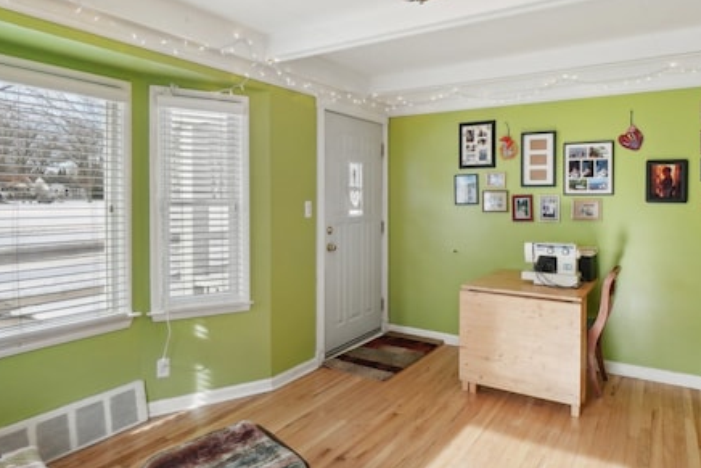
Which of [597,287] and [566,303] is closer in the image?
[566,303]

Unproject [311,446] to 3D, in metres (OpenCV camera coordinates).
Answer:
(-0.20, 1.17, 2.69)

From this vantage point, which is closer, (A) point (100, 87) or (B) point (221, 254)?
(A) point (100, 87)

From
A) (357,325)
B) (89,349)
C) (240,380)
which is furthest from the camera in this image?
(357,325)

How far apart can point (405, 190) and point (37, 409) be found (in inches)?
122

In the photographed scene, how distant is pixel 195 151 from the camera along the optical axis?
310cm

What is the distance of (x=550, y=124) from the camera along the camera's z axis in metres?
3.50

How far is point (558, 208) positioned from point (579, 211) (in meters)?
0.17

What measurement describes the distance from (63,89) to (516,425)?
323 centimetres

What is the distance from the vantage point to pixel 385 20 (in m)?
2.50

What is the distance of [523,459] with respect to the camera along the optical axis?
2.44m

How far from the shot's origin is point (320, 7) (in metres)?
2.55

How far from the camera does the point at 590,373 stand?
3074mm

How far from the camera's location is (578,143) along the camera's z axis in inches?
133

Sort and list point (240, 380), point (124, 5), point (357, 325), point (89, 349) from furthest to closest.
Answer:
point (357, 325) → point (240, 380) → point (89, 349) → point (124, 5)

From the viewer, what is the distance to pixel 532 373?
296cm

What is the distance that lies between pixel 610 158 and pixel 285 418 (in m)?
2.94

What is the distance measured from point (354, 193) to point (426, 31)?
1949 millimetres

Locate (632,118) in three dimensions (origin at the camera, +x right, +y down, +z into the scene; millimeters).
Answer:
(2115, -864, 3129)

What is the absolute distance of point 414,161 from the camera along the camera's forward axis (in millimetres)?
4334

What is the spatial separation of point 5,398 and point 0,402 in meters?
0.03

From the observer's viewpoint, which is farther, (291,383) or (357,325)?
(357,325)

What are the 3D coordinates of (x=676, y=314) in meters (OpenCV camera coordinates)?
(2.37, 0.58, 3.11)
